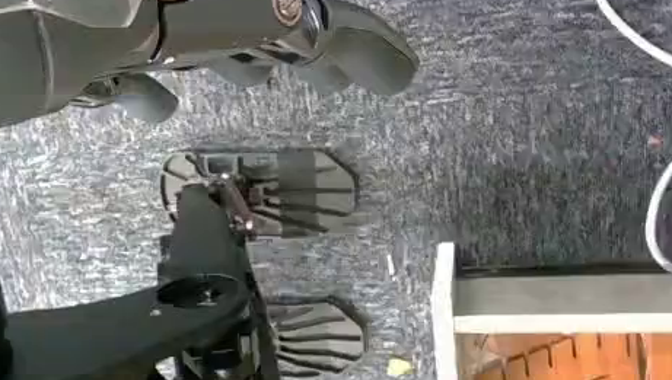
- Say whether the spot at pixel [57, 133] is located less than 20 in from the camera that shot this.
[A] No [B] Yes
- [A] No
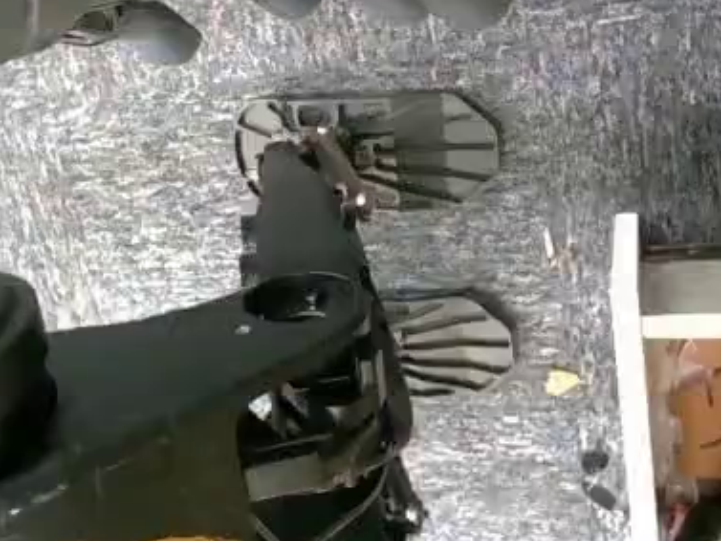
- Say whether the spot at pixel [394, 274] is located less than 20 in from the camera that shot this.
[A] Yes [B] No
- [B] No
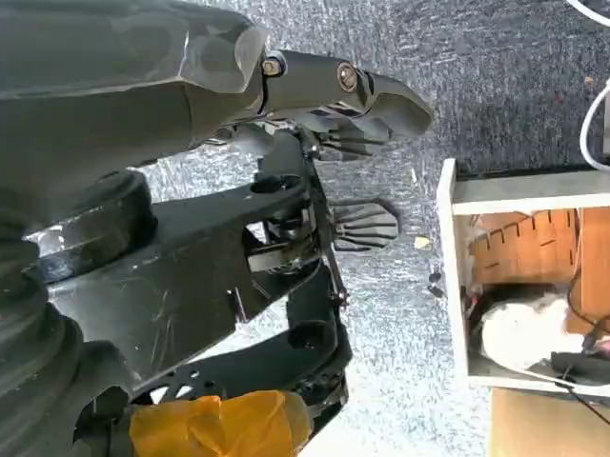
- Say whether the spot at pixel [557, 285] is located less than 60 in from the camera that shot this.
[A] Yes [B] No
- [A] Yes
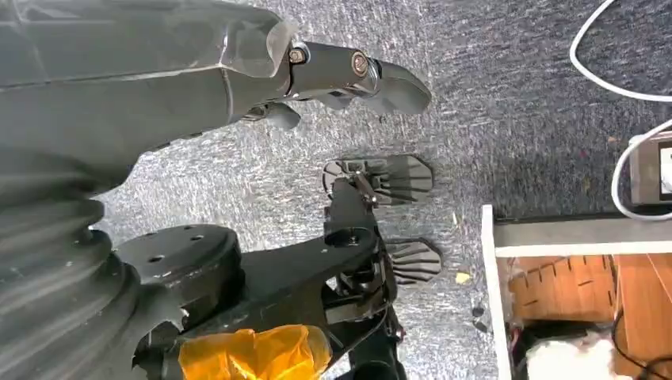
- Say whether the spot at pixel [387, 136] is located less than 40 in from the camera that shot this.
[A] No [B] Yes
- [B] Yes
